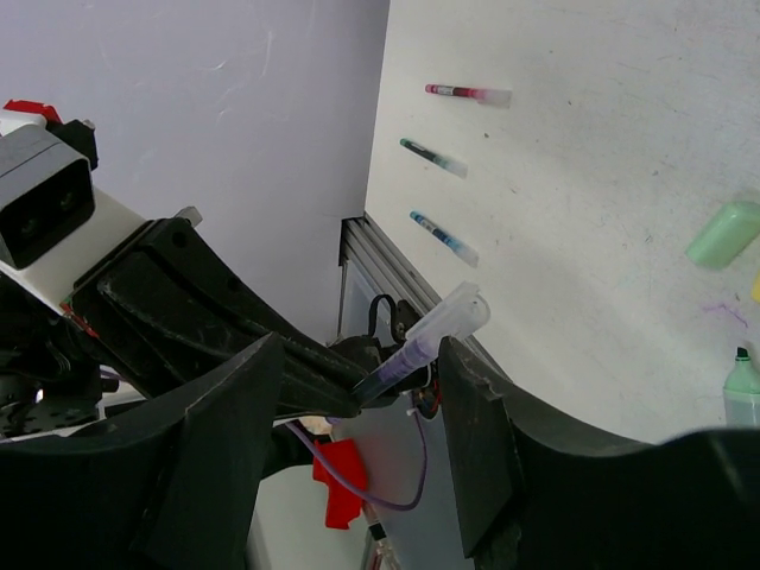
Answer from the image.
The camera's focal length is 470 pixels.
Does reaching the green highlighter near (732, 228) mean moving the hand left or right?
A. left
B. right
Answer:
B.
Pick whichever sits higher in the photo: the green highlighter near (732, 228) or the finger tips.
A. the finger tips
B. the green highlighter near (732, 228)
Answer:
B.
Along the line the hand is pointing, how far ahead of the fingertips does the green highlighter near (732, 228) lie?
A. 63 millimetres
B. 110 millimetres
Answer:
B.
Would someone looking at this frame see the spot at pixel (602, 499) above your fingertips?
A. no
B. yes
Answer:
A.
